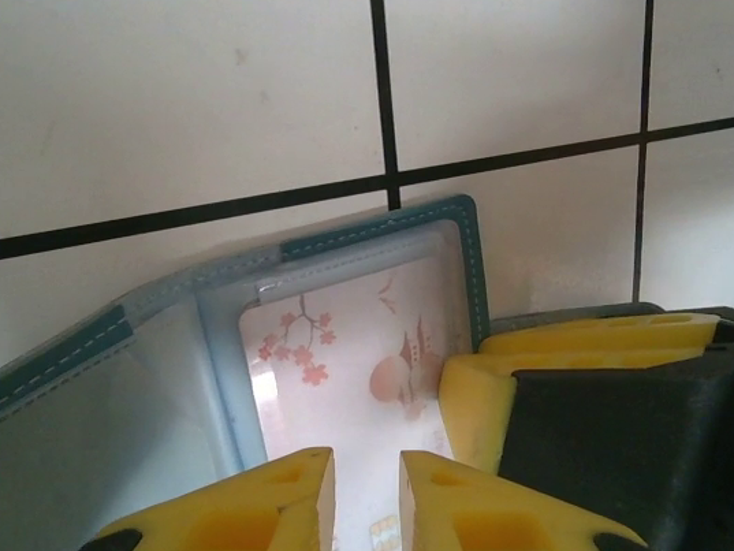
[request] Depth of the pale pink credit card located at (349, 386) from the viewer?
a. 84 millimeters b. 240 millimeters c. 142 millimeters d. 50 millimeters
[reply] c.
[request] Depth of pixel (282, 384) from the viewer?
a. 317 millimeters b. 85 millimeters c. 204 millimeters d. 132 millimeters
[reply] d.
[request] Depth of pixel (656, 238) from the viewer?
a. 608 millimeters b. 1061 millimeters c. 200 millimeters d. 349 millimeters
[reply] c.
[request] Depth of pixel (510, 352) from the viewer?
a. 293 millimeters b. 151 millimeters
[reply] b.
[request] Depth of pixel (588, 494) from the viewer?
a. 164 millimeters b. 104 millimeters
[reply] b.
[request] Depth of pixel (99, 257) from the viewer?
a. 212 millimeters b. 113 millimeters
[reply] b.
